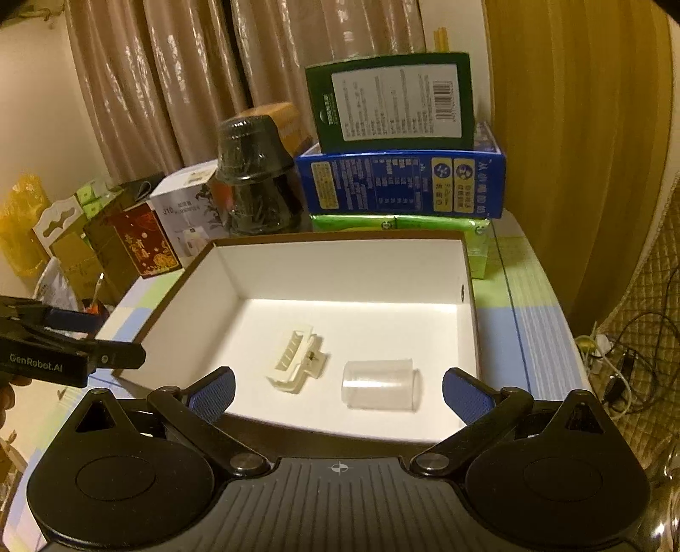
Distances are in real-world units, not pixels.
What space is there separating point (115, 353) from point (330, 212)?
1.179 ft

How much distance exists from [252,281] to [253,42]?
1251 mm

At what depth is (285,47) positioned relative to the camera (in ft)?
3.564

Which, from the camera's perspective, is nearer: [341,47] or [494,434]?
[494,434]

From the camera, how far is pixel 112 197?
1.115 m

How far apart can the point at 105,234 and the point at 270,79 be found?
981 mm

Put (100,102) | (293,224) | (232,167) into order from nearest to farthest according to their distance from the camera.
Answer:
1. (232,167)
2. (293,224)
3. (100,102)

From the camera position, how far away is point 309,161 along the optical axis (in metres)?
0.414

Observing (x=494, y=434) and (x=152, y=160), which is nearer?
(x=494, y=434)

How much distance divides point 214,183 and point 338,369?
0.353 m

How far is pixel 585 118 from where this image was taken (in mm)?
415

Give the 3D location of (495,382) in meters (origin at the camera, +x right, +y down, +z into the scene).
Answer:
(0.176, 0.100, 0.318)

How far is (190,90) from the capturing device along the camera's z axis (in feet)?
3.869

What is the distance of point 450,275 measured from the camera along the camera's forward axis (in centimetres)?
38.0

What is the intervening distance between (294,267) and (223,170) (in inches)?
7.10

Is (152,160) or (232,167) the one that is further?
(152,160)

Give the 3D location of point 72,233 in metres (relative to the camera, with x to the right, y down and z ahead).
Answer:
(-1.025, -0.233, 0.885)

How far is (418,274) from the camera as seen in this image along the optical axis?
1.288 ft

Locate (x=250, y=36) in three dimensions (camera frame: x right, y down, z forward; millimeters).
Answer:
(-387, -1128, 1014)

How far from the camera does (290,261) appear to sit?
425 mm

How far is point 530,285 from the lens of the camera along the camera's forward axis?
0.415m

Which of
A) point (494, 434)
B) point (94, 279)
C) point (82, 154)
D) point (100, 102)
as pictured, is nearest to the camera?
point (494, 434)

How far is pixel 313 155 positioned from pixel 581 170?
55.8 cm
